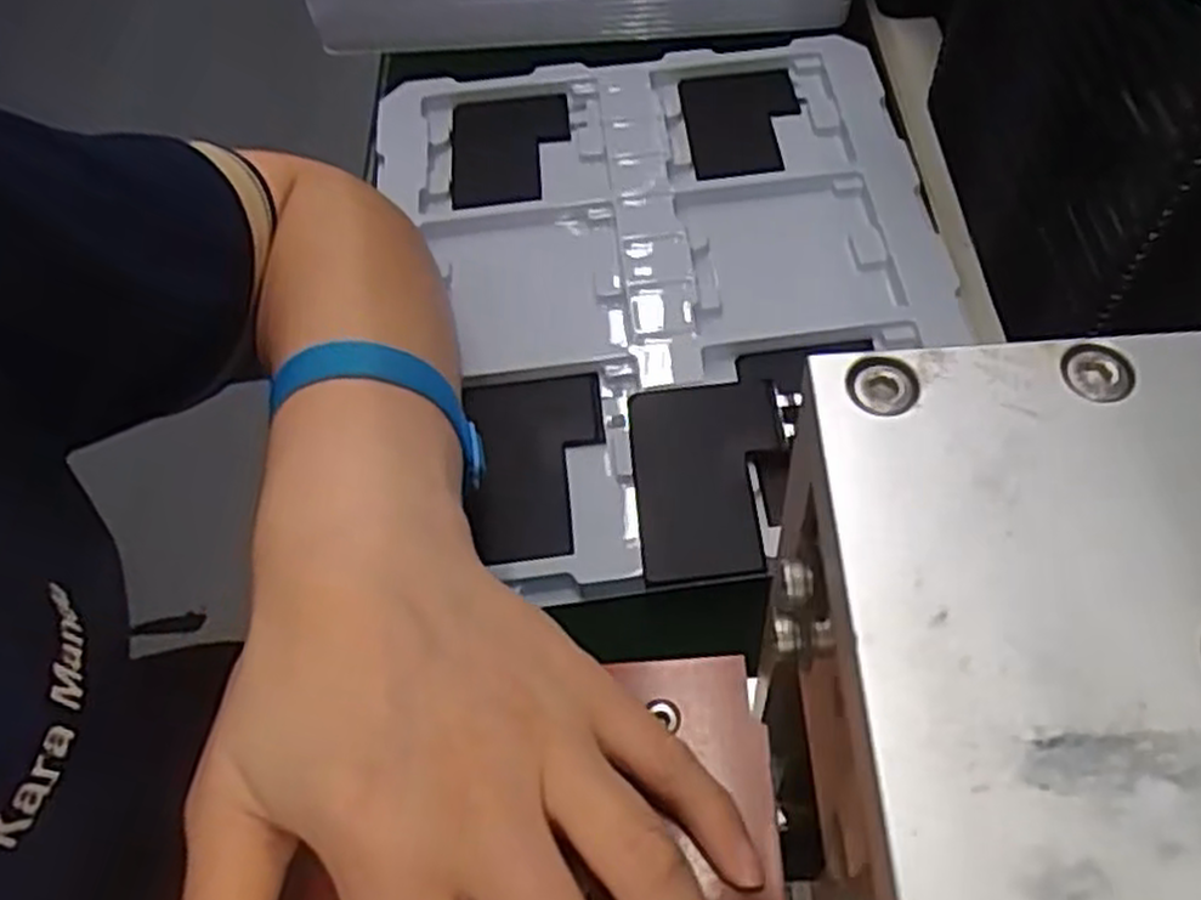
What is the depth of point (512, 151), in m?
0.501
